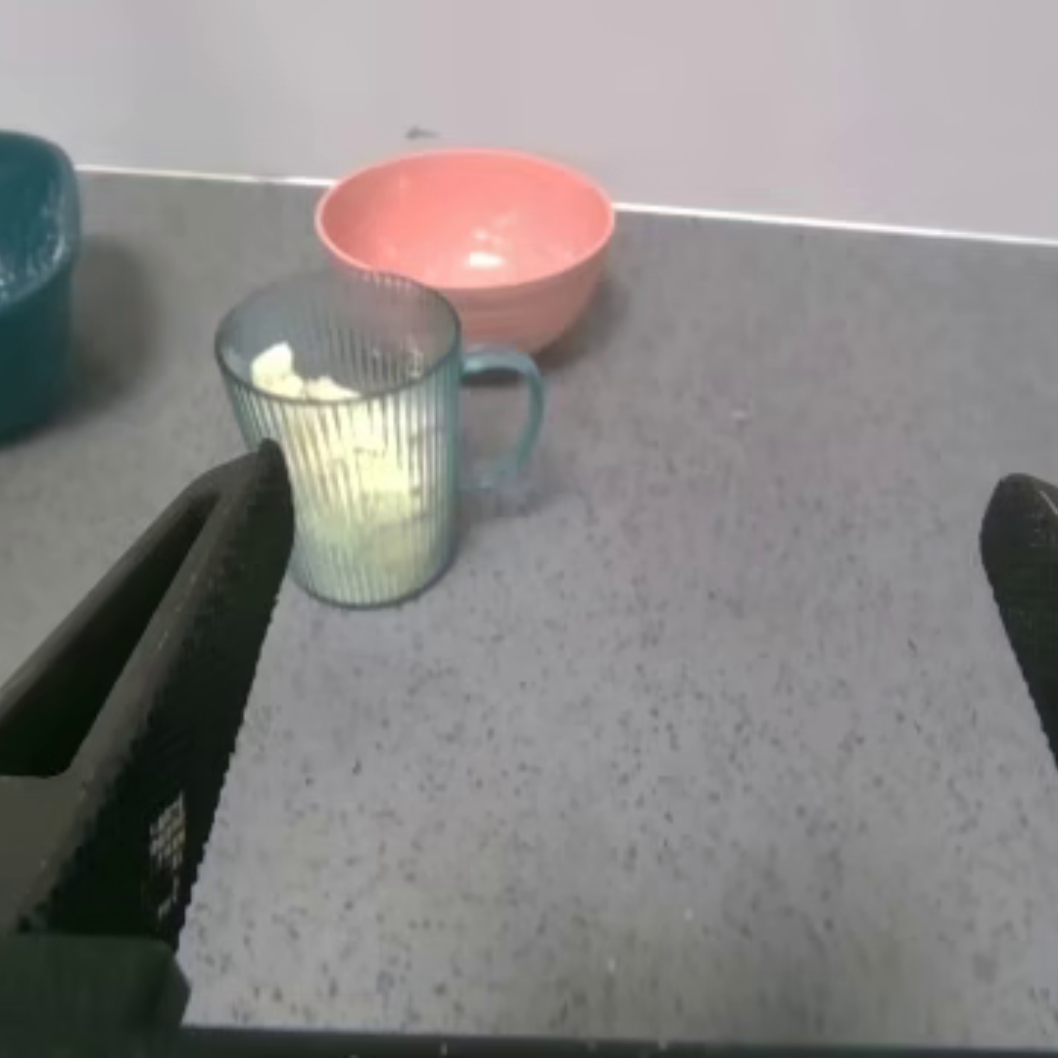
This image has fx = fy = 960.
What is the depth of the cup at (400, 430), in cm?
37.3
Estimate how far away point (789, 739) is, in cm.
34.9
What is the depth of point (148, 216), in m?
0.62
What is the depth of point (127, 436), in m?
0.46
